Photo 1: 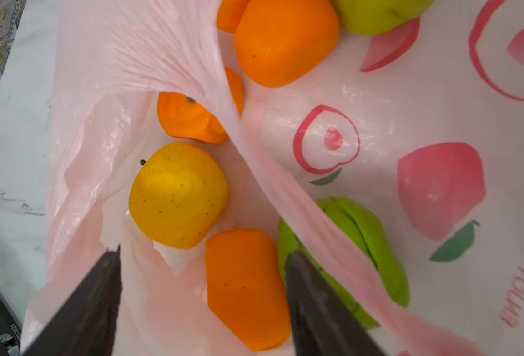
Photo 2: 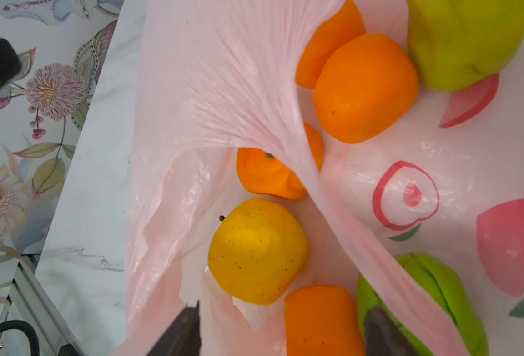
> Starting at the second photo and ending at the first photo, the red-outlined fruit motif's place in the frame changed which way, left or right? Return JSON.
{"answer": "left"}
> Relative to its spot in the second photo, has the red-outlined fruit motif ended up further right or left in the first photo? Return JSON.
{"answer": "left"}
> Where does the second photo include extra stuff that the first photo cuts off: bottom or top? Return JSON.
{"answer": "top"}
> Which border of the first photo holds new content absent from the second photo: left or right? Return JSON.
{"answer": "right"}
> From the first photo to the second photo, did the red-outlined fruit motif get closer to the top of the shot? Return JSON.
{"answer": "no"}
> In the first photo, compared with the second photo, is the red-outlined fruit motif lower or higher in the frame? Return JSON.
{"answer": "higher"}
